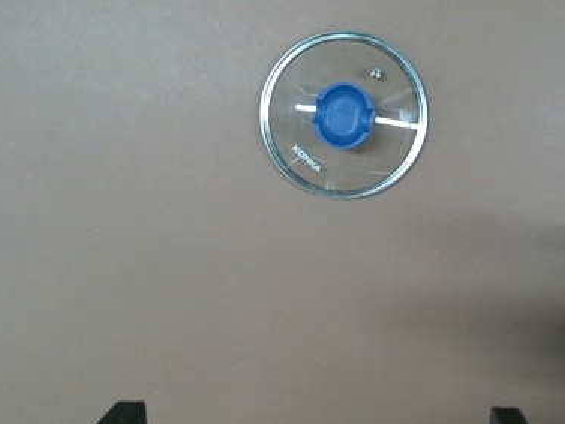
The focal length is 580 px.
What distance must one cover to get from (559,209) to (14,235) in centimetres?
58.5

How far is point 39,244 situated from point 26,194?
56 millimetres

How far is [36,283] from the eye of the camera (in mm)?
660

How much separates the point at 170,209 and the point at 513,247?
37.0 centimetres

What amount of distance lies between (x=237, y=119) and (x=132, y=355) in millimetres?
284

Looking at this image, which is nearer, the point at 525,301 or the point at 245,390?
the point at 525,301

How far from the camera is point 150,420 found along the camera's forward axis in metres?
0.669

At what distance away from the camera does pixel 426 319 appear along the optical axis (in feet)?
2.045

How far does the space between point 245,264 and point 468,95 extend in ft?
0.974

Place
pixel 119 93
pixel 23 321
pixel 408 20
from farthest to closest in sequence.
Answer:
pixel 23 321 → pixel 119 93 → pixel 408 20

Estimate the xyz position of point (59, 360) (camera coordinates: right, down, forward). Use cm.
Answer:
(-24.3, 16.4, 66.9)

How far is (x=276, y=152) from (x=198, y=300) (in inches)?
7.18

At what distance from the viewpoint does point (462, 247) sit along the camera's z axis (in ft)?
1.999

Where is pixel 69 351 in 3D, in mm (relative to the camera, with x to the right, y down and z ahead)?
(-231, 153, 667)

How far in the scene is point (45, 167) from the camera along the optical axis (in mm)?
642

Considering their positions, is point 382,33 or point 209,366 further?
point 209,366

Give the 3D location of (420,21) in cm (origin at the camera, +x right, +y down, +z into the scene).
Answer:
(14.1, -19.5, 58.4)

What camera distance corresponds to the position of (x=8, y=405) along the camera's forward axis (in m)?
0.682

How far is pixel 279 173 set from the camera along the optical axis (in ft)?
2.029

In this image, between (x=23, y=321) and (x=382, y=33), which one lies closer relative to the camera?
(x=382, y=33)

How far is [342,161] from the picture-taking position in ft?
2.001

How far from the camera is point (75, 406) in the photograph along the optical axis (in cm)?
67.5

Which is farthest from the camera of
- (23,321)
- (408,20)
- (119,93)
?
(23,321)
